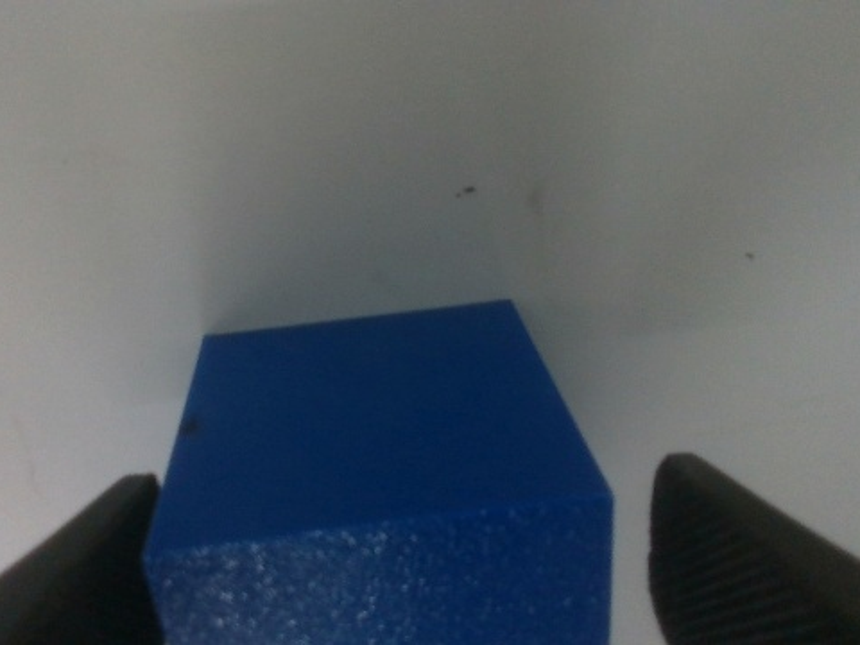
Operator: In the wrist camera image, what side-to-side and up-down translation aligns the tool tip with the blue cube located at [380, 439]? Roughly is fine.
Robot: 6 mm to the left, then 20 mm up
